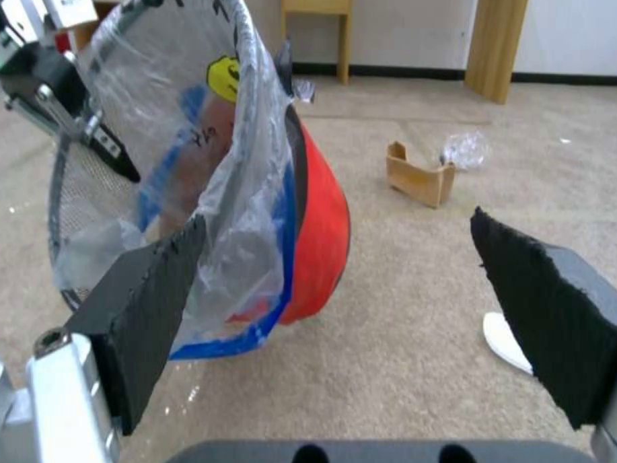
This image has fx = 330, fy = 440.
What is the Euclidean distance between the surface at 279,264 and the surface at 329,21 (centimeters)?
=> 179.7
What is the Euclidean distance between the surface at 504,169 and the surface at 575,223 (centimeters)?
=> 25.2
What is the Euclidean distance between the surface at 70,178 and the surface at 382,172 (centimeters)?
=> 74.8
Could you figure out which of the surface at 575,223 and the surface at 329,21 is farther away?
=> surface at 329,21
